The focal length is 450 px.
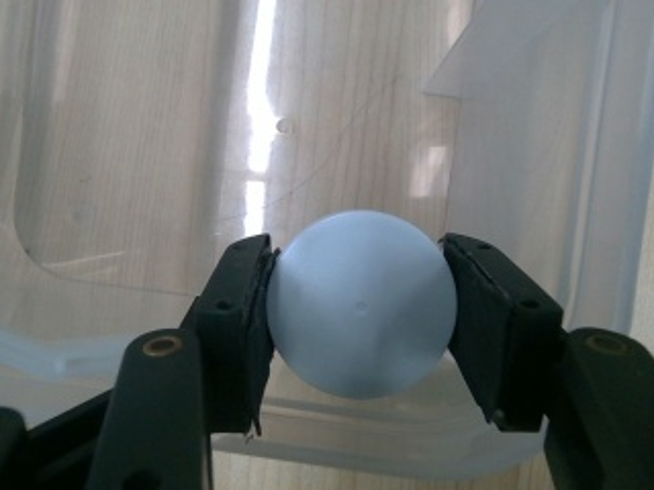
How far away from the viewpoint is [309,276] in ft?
0.28

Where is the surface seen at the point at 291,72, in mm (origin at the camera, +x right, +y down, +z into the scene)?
(-14, -69, 176)

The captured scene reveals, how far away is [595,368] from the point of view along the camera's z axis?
0.211 feet

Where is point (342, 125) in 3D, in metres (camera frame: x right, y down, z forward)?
(0.006, -0.048, 0.178)

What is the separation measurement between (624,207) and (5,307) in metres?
0.26

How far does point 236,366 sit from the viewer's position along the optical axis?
0.244 feet

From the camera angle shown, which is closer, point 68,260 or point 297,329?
point 297,329

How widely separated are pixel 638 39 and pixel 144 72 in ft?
0.64

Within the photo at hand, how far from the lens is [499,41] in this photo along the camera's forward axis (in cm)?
17.6

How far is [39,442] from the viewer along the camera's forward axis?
0.200 feet

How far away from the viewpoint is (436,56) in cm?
17.6

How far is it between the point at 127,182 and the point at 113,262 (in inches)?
1.32

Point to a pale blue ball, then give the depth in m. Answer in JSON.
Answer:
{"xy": [360, 303], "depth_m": 0.085}

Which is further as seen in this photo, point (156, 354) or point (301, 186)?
point (301, 186)

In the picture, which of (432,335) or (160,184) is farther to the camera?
(160,184)

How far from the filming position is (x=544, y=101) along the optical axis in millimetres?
177

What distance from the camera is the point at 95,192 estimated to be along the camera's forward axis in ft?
0.59

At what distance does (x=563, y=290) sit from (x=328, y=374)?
0.13m
